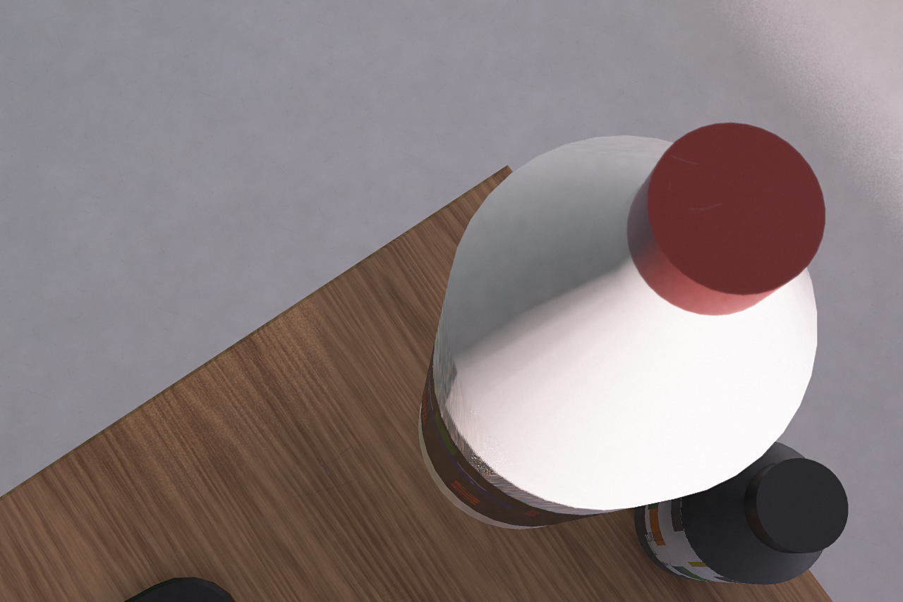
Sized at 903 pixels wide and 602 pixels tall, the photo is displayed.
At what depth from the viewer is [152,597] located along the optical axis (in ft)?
1.48

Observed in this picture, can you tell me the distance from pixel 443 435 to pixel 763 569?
0.406ft

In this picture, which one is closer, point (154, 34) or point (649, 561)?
point (649, 561)

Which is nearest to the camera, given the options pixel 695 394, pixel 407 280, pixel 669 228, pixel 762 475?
pixel 669 228

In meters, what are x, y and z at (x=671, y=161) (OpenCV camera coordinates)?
(0.037, -0.023, 0.184)

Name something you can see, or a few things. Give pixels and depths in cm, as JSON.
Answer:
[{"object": "bottle", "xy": [748, 522], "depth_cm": 36.2}]

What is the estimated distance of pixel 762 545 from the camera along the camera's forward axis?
367 millimetres

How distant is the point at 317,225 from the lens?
4.437 ft

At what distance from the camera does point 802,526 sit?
0.35 meters

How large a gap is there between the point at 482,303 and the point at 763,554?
181 mm

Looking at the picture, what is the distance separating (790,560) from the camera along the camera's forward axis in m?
0.37

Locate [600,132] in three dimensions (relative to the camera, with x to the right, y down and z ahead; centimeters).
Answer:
(19.0, -21.5, 140.2)

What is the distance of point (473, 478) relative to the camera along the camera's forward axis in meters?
0.35

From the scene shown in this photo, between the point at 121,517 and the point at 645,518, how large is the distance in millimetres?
220

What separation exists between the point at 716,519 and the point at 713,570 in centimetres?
3.0

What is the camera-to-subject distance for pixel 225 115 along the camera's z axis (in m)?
1.38

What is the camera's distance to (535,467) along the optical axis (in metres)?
0.25
